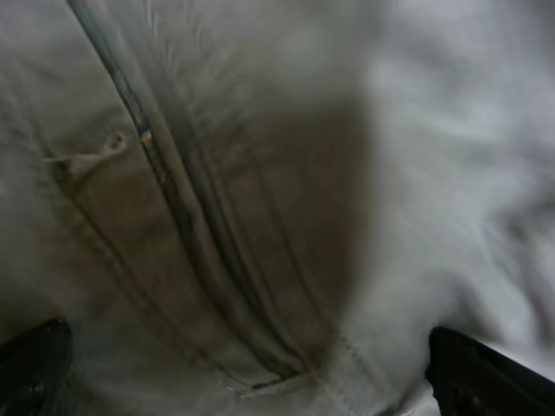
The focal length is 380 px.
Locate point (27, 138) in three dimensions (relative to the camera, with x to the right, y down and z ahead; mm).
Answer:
(-66, -18, 94)

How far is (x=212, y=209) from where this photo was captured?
0.099 meters

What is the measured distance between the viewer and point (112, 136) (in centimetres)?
9.6

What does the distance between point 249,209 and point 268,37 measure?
4.7 cm

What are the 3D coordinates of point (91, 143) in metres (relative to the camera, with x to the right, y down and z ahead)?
(-0.049, -0.017, 0.096)

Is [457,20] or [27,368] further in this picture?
[457,20]

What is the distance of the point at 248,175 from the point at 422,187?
0.170 feet

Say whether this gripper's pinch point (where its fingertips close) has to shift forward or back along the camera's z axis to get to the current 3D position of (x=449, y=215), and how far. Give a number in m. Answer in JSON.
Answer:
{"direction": "forward", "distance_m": 0.020}

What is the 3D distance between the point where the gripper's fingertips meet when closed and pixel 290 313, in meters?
0.016

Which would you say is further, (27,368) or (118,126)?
(118,126)

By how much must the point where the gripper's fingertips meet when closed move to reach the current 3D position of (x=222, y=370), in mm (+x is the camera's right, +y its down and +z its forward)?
(-8, 12, 10)

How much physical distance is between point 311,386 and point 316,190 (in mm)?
57

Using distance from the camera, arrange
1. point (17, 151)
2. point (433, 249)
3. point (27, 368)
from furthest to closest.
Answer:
point (433, 249) > point (17, 151) > point (27, 368)

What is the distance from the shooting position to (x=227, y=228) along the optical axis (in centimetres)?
10.0

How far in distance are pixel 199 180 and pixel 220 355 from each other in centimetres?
4.9

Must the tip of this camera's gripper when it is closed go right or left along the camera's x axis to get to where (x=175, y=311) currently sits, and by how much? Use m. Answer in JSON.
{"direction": "left", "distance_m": 0.021}

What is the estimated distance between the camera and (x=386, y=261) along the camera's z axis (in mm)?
112

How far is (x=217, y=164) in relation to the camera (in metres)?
0.099

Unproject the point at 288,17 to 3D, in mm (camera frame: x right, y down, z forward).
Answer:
(3, -52, 102)

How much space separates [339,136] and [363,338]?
0.193 feet

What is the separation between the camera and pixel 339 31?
4.13 inches

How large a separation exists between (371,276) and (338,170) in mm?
32

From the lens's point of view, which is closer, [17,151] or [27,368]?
[27,368]

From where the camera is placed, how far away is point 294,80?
10.3 cm

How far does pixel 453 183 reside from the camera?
0.377 ft

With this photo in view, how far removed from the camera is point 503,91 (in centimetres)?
11.6

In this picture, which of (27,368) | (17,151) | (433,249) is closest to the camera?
(27,368)
